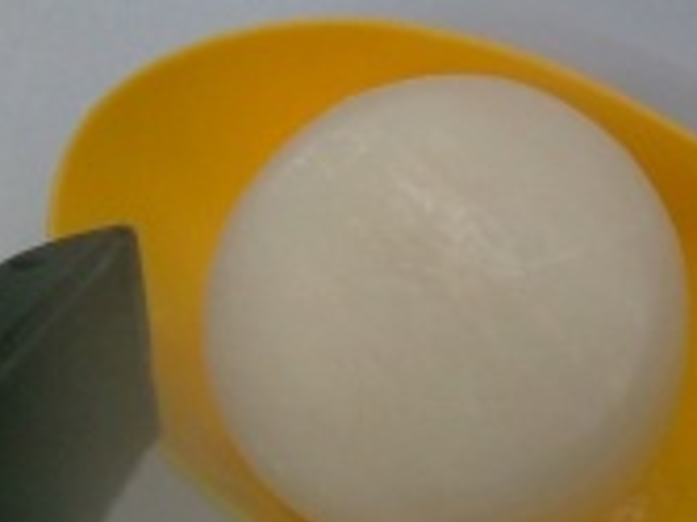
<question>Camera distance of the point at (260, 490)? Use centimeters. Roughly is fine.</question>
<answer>approx. 13 cm</answer>
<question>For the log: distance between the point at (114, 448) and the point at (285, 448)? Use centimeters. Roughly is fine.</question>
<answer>approx. 3 cm</answer>
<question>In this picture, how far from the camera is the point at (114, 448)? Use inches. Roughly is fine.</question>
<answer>approx. 4 in</answer>
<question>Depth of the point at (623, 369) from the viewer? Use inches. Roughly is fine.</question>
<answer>approx. 4 in</answer>
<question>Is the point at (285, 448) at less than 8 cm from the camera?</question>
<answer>no</answer>
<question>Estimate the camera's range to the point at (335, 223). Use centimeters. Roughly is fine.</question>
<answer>approx. 12 cm</answer>
